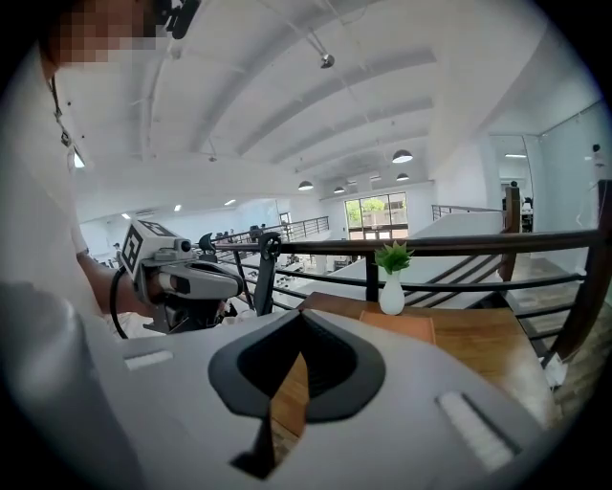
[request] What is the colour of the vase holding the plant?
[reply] White
[request] Is point (391, 317) nearer than 0.9 meters to the camera or not?
[reply] Yes.
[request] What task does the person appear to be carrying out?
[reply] Operating hand-held grippers near a table
[request] which is nearer, the spot @ (396, 325) or point (258, 310)
[reply] The spot @ (396, 325).
[request] Find out if point (419, 137) is farther than 7 meters from the camera
[reply] No.
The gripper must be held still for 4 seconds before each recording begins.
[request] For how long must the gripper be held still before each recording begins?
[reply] The gripper must be held still for 4 seconds.
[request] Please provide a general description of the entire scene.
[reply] A fisheye view shows a wooden table beside a dark railing on an upper level, with a small plant in a vase standing on the table. A person is partly visible on the left near a gripper-like device, and another gripper occupies the foreground. Beyond the railing is a bright, open indoor space with a curved white ceiling and hanging lamps.
[request] What's the camera depth reading for point (355, 119)?
[reply] 3.18 meters.
